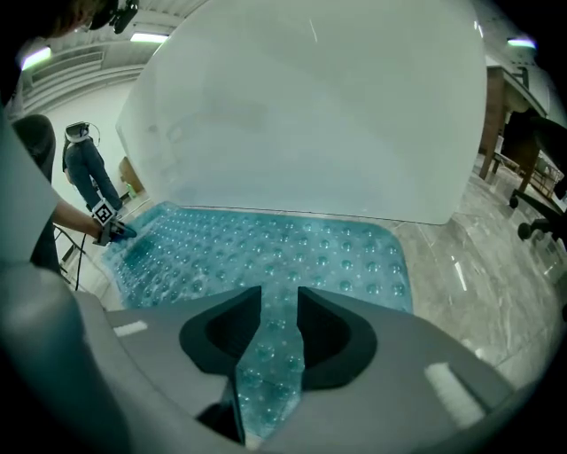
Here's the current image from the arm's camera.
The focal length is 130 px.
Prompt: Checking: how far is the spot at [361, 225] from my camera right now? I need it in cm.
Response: About 26.6 centimeters

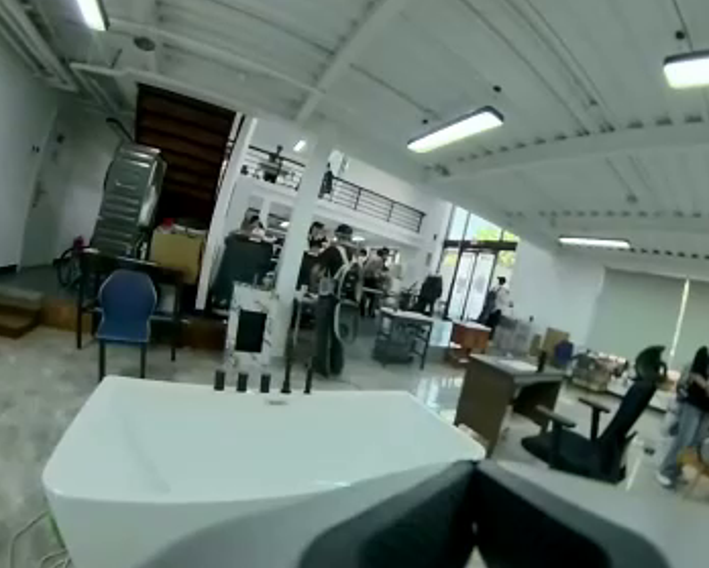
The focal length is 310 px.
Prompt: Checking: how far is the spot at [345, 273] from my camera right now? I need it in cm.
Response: About 319.4 centimeters

